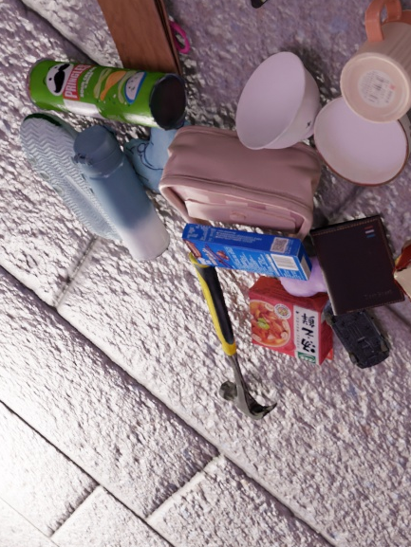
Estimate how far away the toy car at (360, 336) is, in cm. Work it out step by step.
Edges: (330, 304), (370, 367)
Actual size parallel to the image plane ≈ 10.1 cm
Size in the image = √((370 − 330)² + (367 − 304)²) = 75 px
Focal length ≈ 870 px
Depth = focal length × actual size ÷ size in the image = 870 × 10.1 ÷ 75 = 117.2 cm
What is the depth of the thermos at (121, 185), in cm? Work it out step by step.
Edges: (85, 129), (154, 258)
Actual size parallel to the image plane ≈ 20.3 cm
Size in the image = √((154 − 85)² + (258 − 129)²) = 146 px
Depth = focal length × actual size ÷ size in the image = 870 × 20.3 ÷ 146 = 121.0 cm
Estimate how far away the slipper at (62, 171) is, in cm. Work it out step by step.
Edges: (44, 113), (93, 234)
Actual size parallel to the image plane ≈ 18.8 cm
Size in the image = √((93 − 44)² + (234 − 113)²) = 131 px
Depth = focal length × actual size ÷ size in the image = 870 × 18.8 ÷ 131 = 124.9 cm
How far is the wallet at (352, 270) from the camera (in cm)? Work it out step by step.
Edges: (345, 221), (369, 308)
Actual size parallel to the image plane ≈ 11.6 cm
Size in the image = √((369 − 345)² + (308 − 221)²) = 90 px
Depth = focal length × actual size ÷ size in the image = 870 × 11.6 ÷ 90 = 112.1 cm
